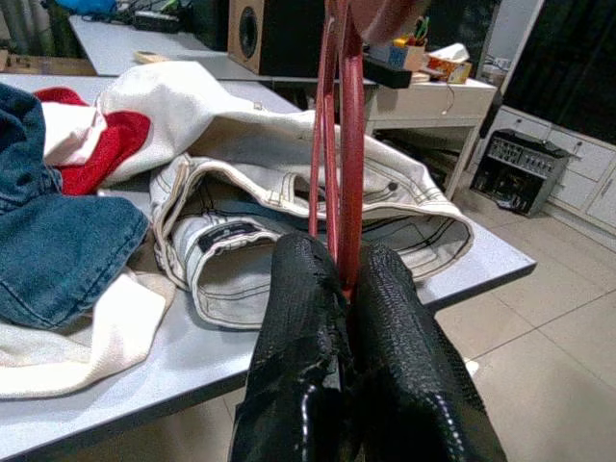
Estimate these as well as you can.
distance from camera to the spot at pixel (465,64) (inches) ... 47.2
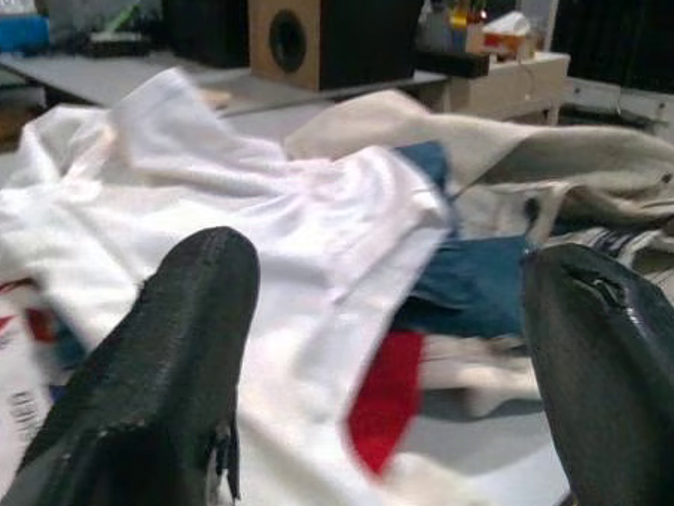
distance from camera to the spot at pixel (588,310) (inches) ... 3.1
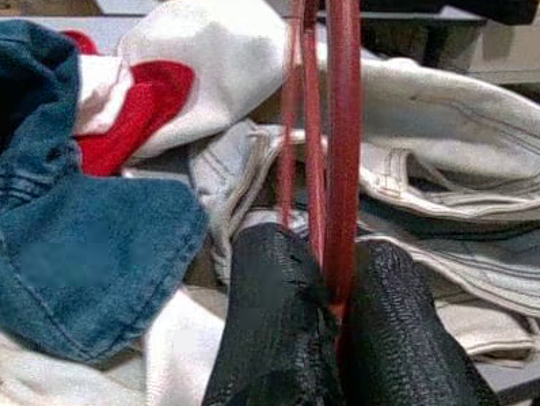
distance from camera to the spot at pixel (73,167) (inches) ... 11.0
